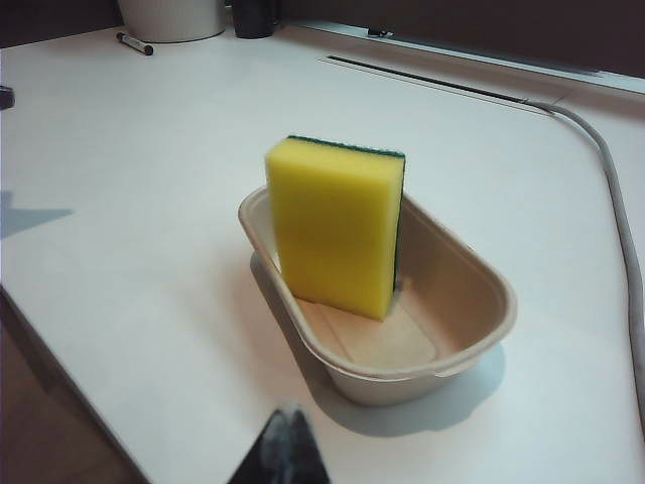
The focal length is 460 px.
est. distance the point at column 229, row 278 to the point at column 12, row 364 (cm):
13.8
the point at column 229, row 278 vs the point at column 218, row 123 nearer camera:
point at column 229, row 278
the point at column 603, row 79 vs the point at column 34, row 401 depth delta (cm):
39.5
distance from camera to the point at column 12, row 364 (cm):
27.7
the point at column 67, row 216 depth beyond the point at column 371, row 245 (cm):
14.4
the point at column 34, row 401 to the point at column 67, row 216 straight line (cm):
18.7
